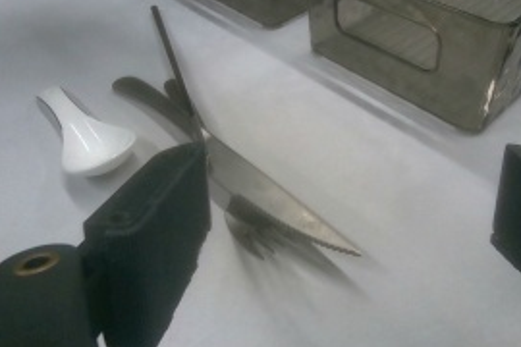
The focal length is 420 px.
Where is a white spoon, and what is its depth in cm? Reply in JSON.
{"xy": [97, 143], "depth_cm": 25.5}
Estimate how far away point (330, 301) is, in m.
0.19
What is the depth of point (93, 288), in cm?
6.4
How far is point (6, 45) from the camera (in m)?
0.36
